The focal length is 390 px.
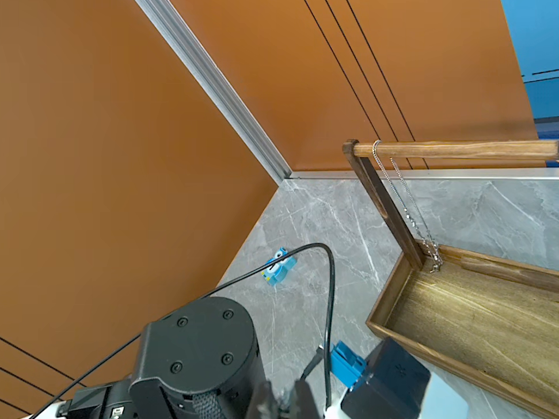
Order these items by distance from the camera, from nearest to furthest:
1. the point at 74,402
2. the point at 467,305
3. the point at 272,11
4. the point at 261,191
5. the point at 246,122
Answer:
1. the point at 74,402
2. the point at 467,305
3. the point at 272,11
4. the point at 246,122
5. the point at 261,191

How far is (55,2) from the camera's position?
2.295ft

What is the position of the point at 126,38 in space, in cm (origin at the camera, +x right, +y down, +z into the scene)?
(-31.9, -33.4, 78.7)

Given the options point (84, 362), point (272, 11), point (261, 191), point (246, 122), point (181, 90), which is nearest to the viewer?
point (272, 11)

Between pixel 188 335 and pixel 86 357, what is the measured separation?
66.7 centimetres

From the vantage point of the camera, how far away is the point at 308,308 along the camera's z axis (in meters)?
0.710

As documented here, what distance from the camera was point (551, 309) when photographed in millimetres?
482

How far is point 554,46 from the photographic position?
0.484 metres

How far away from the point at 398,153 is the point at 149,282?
0.622m

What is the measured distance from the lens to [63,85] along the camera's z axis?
0.719 metres

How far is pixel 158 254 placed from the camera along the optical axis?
0.863 metres

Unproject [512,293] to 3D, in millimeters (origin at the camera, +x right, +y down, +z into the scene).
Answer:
(309, 102, 519)

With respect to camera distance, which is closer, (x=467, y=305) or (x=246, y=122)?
(x=467, y=305)

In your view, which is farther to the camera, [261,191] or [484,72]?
[261,191]

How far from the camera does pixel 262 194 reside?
1046 mm

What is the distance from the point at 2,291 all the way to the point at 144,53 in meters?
0.498

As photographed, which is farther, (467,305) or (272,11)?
(272,11)

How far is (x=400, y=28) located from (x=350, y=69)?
0.433 feet

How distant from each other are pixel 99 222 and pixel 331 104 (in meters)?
0.517

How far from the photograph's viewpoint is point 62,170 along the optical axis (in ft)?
2.394

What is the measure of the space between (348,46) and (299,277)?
0.414 m

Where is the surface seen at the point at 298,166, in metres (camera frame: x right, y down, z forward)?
(0.051, -0.111, 1.037)

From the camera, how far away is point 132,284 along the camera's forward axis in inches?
32.66
